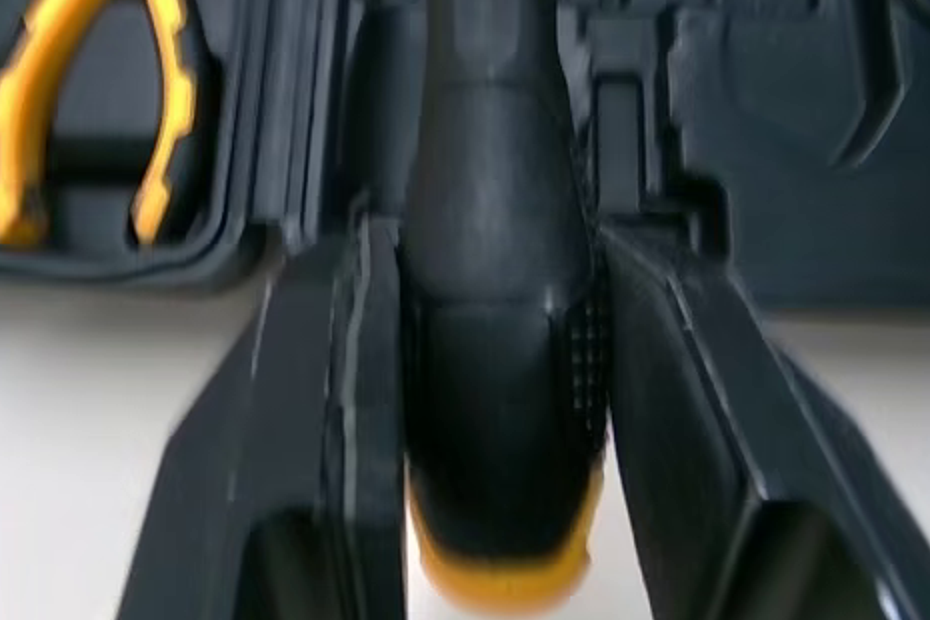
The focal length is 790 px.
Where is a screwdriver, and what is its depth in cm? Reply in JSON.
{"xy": [507, 341], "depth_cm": 7.6}
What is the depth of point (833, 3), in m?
0.20
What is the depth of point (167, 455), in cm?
6.0
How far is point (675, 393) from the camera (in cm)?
6.6
